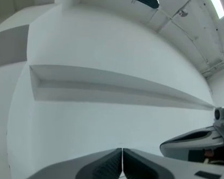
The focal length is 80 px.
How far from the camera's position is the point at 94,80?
593mm

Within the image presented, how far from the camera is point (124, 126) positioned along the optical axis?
526 millimetres

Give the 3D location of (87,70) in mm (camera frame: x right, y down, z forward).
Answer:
(-142, -118, 495)

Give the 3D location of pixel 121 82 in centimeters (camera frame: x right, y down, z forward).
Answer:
(6.5, -5.8, 61.6)

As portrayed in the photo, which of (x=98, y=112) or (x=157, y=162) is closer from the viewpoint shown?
(x=157, y=162)

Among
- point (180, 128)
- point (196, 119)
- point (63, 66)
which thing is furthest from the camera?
point (196, 119)

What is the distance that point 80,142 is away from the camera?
40.6 centimetres

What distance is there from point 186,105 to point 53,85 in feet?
5.181

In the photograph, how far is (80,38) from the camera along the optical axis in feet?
1.917

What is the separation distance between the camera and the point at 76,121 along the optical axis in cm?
46.0

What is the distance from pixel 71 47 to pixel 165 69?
884 mm

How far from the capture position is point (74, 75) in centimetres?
52.9

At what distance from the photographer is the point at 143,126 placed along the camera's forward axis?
0.564 m

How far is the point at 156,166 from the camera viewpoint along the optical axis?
0.139 ft

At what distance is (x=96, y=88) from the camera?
0.607 metres

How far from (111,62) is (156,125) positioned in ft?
2.087

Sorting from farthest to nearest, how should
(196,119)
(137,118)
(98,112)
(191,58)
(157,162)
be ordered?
(191,58) > (196,119) > (137,118) > (98,112) > (157,162)

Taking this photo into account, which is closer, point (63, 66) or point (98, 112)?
point (63, 66)

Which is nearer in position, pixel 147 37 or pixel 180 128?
pixel 180 128

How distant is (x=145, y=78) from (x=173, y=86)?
36.2 centimetres

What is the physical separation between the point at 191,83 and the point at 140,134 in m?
1.236

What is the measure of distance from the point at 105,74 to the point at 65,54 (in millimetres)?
279

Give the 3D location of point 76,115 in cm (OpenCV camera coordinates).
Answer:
(-22.4, 15.3, 47.8)
